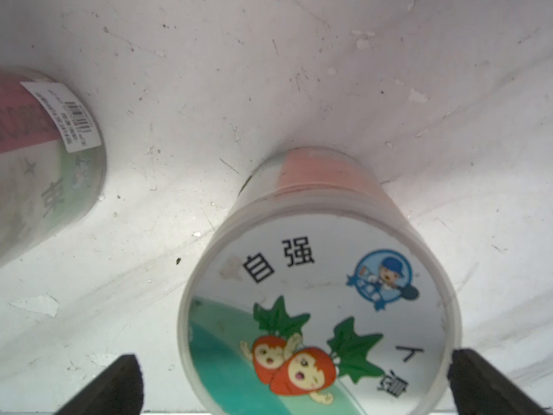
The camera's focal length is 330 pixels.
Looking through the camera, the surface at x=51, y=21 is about 15.8 centimetres away.
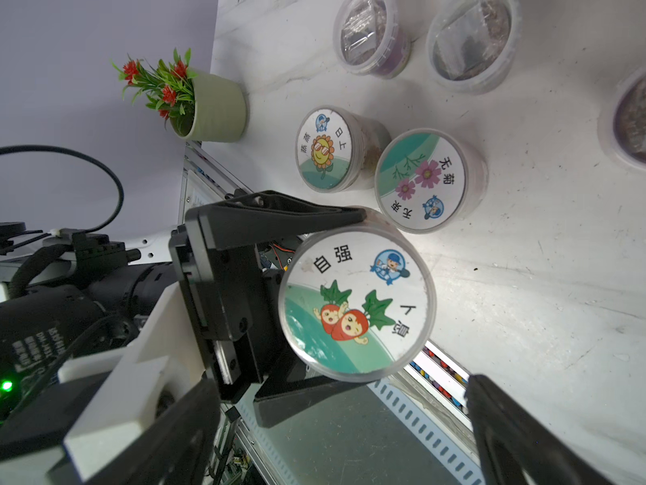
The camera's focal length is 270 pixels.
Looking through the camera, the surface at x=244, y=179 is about 52.7 centimetres away.
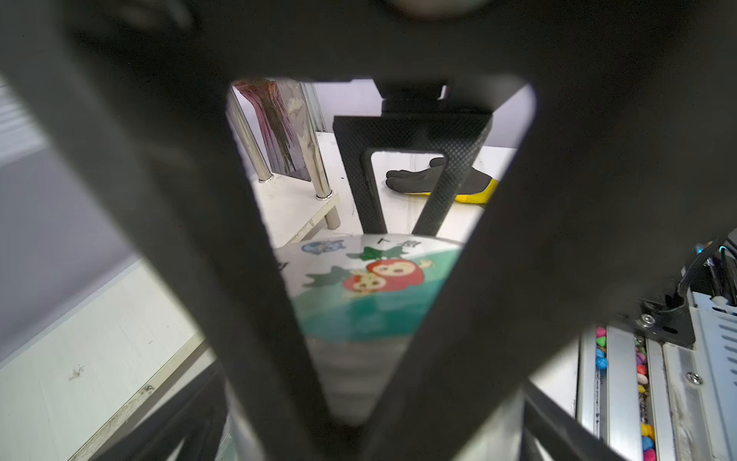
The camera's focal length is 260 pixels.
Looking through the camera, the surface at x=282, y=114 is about 52.9 centimetres away.
